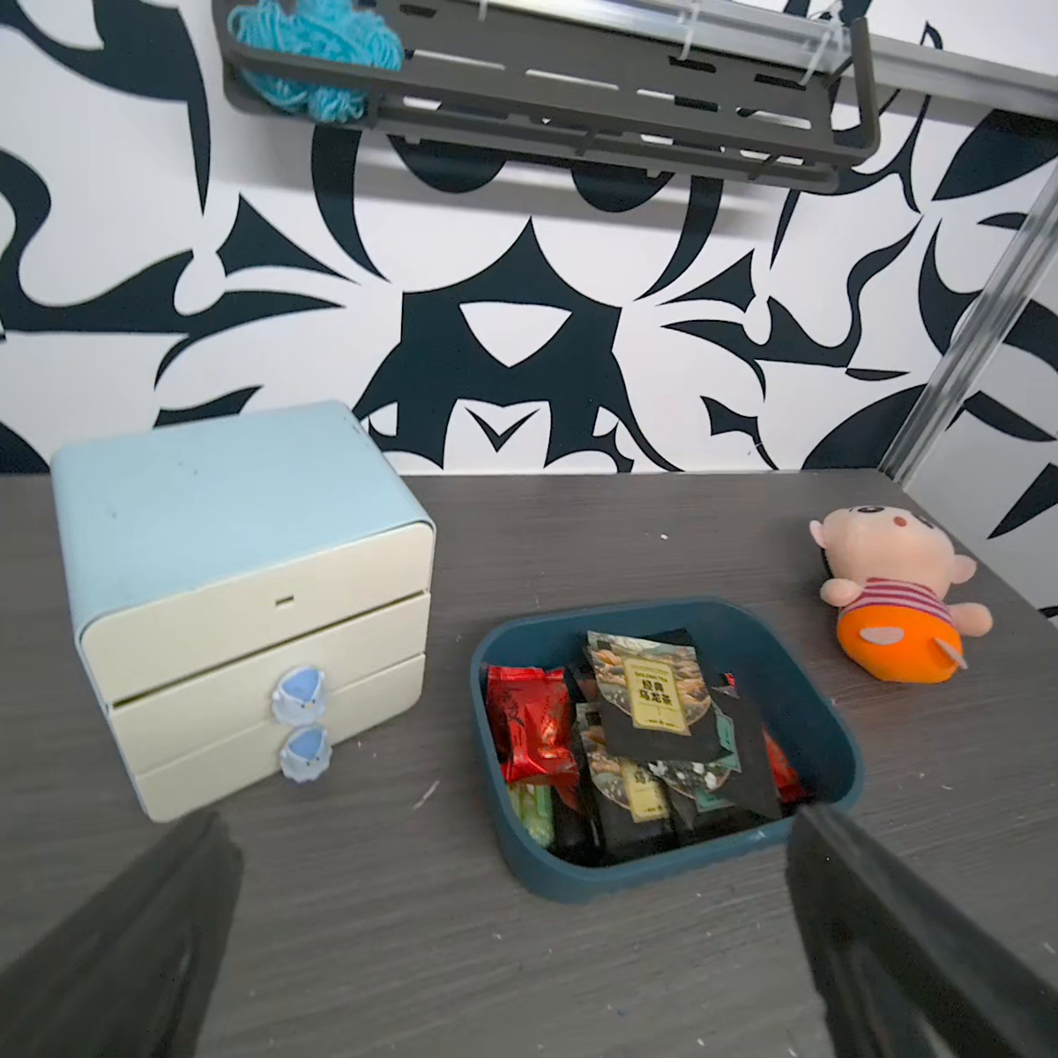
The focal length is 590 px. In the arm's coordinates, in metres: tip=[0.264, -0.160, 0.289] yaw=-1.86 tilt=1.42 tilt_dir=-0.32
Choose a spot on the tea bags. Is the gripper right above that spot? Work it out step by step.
Tea bags: at (640, 702)
Going straight down, the gripper lands: below the picture
Error right in the picture ≈ 0.127 m
Error up in the picture ≈ 0.192 m
Picture right, in the arm's axes = (cos(yaw), sin(yaw)) = (cos(-1.86), sin(-1.86)) = (-0.285, -0.958)
Picture up, in the arm's axes = (-sin(yaw), cos(yaw)) = (0.958, -0.285)
Move = error right × picture right + error up × picture up = 0.127 × (-0.285, -0.958) + 0.192 × (0.958, -0.285) = (0.148, -0.176) m
Goal = tip + move = (0.264, -0.160) + (0.148, -0.176) = (0.412, -0.336) m
Length of the move = √(0.148² + (-0.176)²) = 0.230 m
Lined up (within 0.02 m)? 0.230 ≥ 0.02, so no
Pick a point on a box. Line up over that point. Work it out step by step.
Box: at (648, 871)
Going straight down, the gripper lands: below the picture
Error right in the picture ≈ 0.117 m
Error up in the picture ≈ 0.099 m
Picture right, in the arm's axes = (cos(yaw), sin(yaw)) = (cos(-1.86), sin(-1.86)) = (-0.285, -0.958)
Picture up, in the arm's axes = (-sin(yaw), cos(yaw)) = (0.958, -0.285)
Move = error right × picture right + error up × picture up = 0.117 × (-0.285, -0.958) + 0.099 × (0.958, -0.285) = (0.061, -0.140) m
Goal = tip + move = (0.264, -0.160) + (0.061, -0.140) = (0.325, -0.300) m
Length of the move = √(0.061² + (-0.140)²) = 0.153 m
Lined up before moving (within 0.02 m)? 0.153 ≥ 0.02, so no
